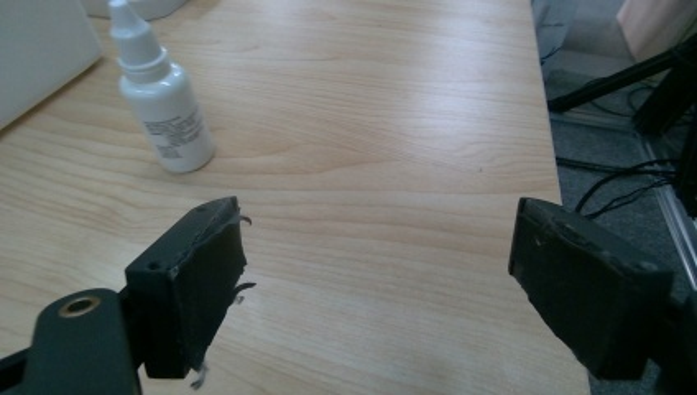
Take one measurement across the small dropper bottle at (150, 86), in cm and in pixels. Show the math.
True size ~ 2.7 cm
Opposite edges: (127, 100), (181, 69)
Size in the image = sqrt((181 - 127)**2 + (100 - 69)**2) = 62 px
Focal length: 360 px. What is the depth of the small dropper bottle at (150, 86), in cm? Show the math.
Distance = focal length * true size / size in the image = 360 * 2.7 / 62 = 15.7 cm
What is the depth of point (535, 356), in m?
0.135
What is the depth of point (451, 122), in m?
0.221
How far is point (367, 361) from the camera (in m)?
0.134
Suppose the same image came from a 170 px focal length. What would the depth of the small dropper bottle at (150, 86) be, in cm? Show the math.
Distance = focal length * true size / size in the image = 170 * 2.7 / 62 = 7.4 cm
